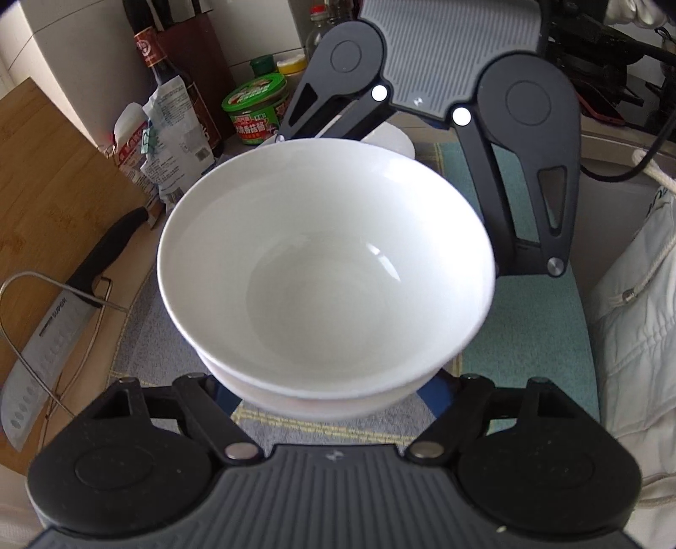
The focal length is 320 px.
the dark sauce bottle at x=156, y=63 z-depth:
30cm
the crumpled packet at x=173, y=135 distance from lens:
35cm
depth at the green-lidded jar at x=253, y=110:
38cm
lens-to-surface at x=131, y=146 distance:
35cm
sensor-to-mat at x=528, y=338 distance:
20cm
